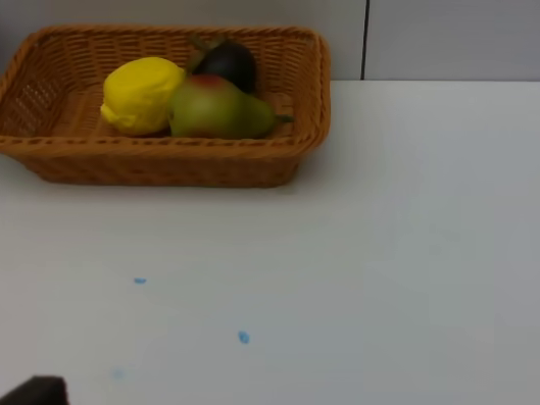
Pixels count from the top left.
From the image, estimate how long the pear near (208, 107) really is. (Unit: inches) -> 3.7 in
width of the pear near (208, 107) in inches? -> 1.9 in
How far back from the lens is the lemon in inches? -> 20.9 in
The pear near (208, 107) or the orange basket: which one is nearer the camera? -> The pear
